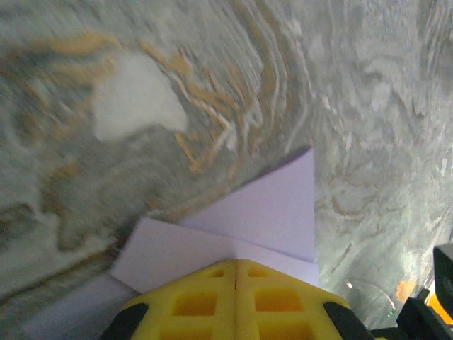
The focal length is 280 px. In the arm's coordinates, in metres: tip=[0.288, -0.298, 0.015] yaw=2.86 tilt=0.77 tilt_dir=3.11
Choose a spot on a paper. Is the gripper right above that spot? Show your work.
Paper: at (163, 251)
Spot straight below the gripper: (230, 272)
Gap right in the picture ≈ -0.025 m
Gap up in the picture ≈ 0.020 m
Picture right, in the arm's axes = (cos(yaw), sin(yaw)) = (cos(2.86), sin(2.86)) = (-0.961, 0.278)
Picture up, in the arm's axes = (-sin(yaw), cos(yaw)) = (-0.278, -0.961)
Move = gap right * picture right + gap up * picture up = -0.025 * (-0.961, 0.278) + 0.020 * (-0.278, -0.961) = (0.018, -0.026) m
New position = tip + move = (0.288, -0.298) + (0.018, -0.026) = (0.306, -0.324) m
Distance to move = sqrt(0.018^2 + (-0.026)^2) = 0.032 m
Lined up (within 0.02 m)? 0.032 >= 0.02, so no
